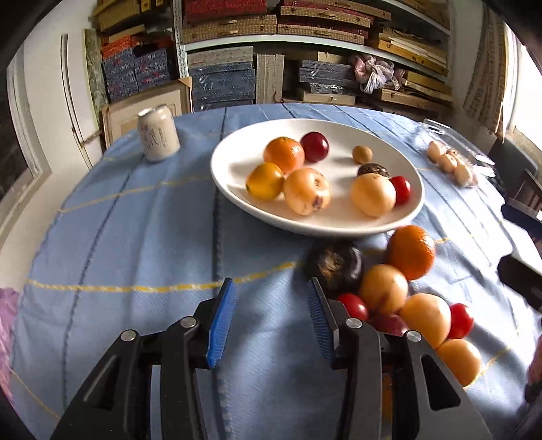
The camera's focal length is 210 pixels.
Camera-to-big orange at (412, 252) range? (in millimeters) 134mm
The yellow-orange fruit at (265, 180) width? (in millimeters) 34mm
Work out how far the white plate at (237, 169) is from the yellow-orange fruit at (265, 180). (in millimeters) 75mm
Who's closer to the camera, the pale drink can at (158, 137) or the red tomato at (401, 189)? the red tomato
Depth reading at the dark wrinkled fruit at (335, 267)? (in millimeters) 147mm
